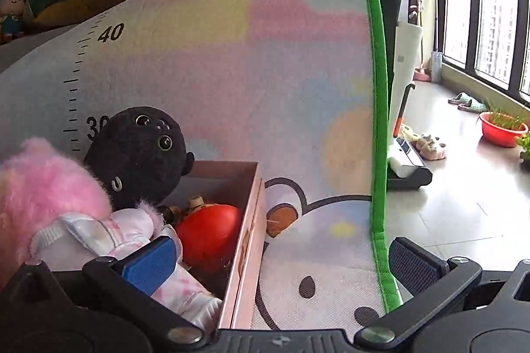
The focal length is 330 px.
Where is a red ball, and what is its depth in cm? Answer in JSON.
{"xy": [211, 234], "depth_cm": 18.1}
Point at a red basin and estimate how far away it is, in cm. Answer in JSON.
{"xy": [502, 133], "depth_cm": 163.6}
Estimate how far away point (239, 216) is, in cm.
19.3
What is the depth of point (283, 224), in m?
0.274
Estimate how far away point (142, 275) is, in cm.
9.5
